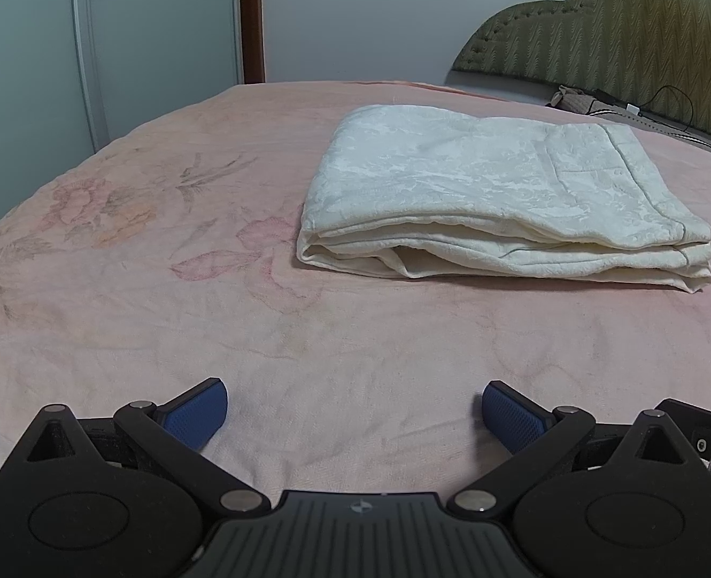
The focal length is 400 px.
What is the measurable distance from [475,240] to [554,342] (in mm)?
65

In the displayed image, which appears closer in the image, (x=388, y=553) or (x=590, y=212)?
(x=388, y=553)

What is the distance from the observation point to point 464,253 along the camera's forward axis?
194 mm

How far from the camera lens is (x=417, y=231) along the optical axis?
0.634 feet

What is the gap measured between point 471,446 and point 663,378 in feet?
0.377

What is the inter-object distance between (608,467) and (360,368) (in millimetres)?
112

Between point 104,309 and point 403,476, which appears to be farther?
point 104,309

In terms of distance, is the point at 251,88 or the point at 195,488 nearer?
the point at 195,488

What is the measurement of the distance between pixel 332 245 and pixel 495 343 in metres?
0.094

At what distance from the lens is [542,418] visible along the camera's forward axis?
9.6cm

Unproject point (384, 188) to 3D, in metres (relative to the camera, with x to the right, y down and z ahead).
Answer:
(0.015, -0.053, 0.207)

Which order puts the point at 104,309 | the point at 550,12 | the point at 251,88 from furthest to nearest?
1. the point at 550,12
2. the point at 251,88
3. the point at 104,309

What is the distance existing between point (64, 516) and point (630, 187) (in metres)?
0.358

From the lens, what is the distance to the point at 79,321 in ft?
0.554

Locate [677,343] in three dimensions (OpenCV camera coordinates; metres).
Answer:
(0.183, 0.031, 0.171)

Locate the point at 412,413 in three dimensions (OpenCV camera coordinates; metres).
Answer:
(0.022, 0.047, 0.146)

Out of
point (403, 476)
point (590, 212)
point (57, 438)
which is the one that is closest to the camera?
point (57, 438)

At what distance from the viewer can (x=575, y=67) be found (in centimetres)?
109.8

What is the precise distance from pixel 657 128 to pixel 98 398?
4.768 ft

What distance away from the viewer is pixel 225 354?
0.165m

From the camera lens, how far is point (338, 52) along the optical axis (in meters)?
1.311

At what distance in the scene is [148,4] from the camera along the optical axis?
739 millimetres

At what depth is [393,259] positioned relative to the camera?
209 mm
